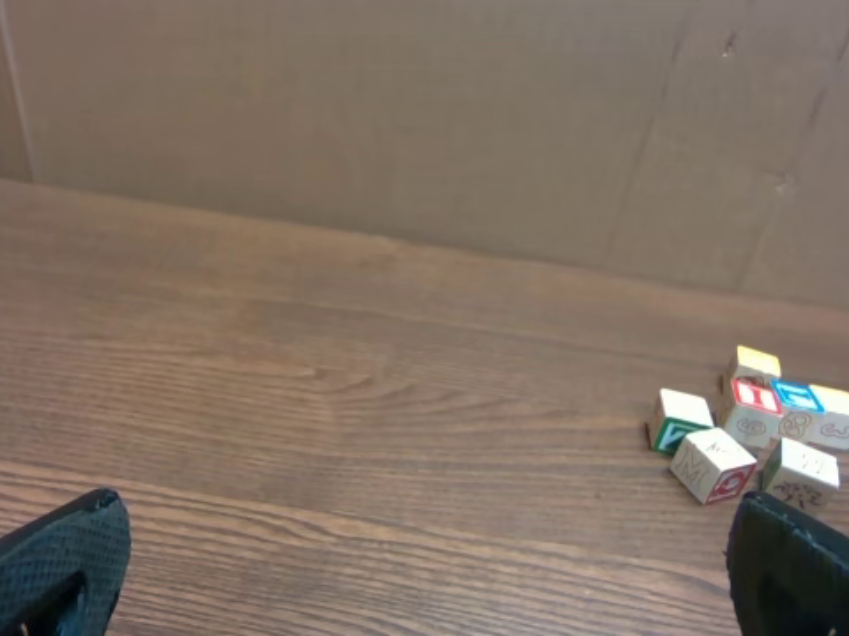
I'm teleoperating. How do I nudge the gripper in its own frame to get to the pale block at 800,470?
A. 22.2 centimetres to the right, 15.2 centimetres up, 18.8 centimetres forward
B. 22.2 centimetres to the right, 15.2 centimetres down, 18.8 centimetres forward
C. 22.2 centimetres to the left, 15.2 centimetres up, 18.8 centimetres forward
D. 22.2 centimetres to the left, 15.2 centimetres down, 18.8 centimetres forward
B. 22.2 centimetres to the right, 15.2 centimetres down, 18.8 centimetres forward
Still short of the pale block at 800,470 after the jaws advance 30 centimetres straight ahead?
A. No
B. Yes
A. No
